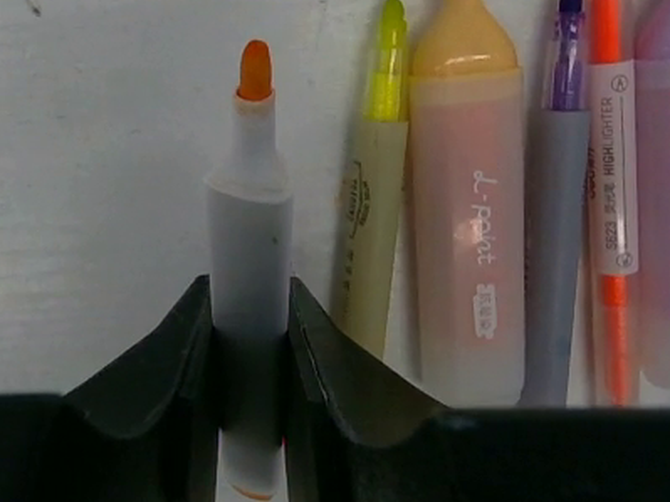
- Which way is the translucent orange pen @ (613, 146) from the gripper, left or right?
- right
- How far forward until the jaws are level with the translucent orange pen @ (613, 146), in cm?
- roughly 1.6 cm
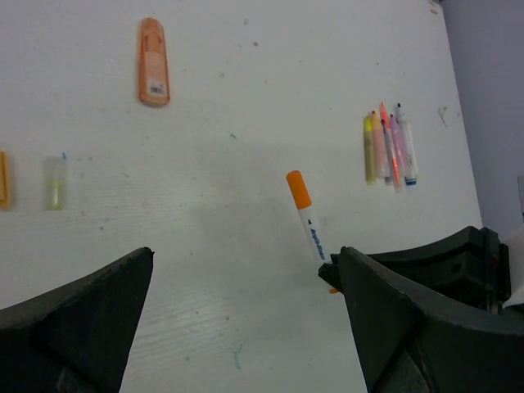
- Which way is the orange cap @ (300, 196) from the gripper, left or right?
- right
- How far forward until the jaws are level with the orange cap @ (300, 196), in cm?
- roughly 9.1 cm
